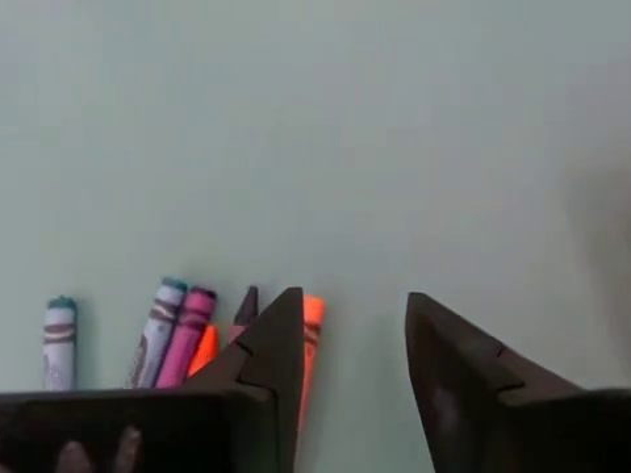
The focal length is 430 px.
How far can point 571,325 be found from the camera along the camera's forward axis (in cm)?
12.3

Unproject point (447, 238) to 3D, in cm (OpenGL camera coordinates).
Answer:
(4.2, -0.1, -13.5)

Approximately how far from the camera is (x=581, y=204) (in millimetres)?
130

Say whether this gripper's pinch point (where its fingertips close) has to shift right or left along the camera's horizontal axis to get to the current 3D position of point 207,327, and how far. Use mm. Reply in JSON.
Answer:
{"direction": "left", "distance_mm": 46}

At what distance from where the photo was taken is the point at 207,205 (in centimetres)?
15.2

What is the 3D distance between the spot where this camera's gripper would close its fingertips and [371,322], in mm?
26

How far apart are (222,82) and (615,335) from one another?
0.515ft

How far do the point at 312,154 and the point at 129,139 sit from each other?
0.234 ft

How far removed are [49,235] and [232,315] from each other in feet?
0.26

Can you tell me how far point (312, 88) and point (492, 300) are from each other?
97 millimetres

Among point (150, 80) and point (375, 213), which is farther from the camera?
point (150, 80)

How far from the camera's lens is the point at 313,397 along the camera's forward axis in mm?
129

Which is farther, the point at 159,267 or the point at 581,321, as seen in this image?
the point at 159,267

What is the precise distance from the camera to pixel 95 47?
0.583 ft

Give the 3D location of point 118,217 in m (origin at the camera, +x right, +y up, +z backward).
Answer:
(-0.071, 0.007, -0.155)

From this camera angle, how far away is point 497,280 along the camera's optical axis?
5.05 inches

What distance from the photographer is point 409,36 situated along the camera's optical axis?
15.9 cm

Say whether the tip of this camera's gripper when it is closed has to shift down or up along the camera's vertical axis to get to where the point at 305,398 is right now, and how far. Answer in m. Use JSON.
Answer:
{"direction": "down", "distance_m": 0.029}

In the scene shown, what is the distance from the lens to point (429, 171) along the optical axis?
14.3 cm

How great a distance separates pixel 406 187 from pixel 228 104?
0.07 meters

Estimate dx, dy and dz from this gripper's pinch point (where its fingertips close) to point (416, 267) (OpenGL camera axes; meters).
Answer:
(0.020, 0.009, -0.026)

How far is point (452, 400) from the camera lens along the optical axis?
0.07 metres

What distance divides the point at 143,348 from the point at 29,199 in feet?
0.26

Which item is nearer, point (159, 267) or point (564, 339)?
point (564, 339)

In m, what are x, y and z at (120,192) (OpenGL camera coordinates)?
(-0.072, 0.016, -0.158)
